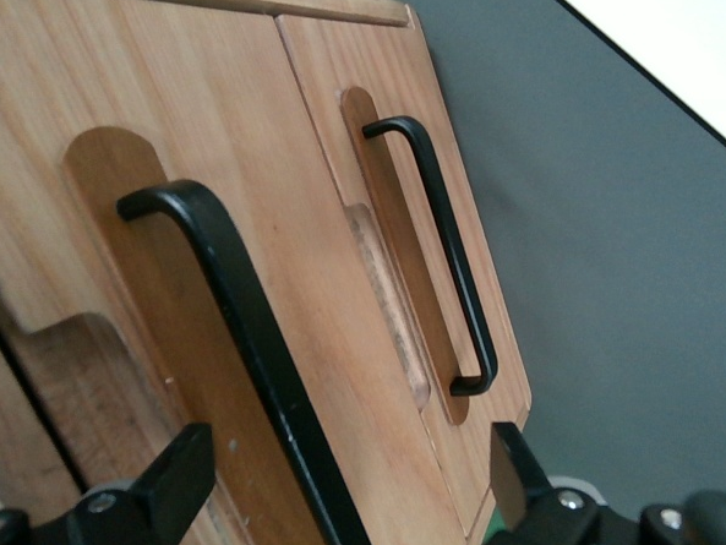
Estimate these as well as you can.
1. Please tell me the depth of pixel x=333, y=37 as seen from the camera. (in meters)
0.250m
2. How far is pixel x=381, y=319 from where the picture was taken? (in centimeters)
24.4cm
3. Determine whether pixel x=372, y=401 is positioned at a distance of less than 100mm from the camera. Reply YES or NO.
NO
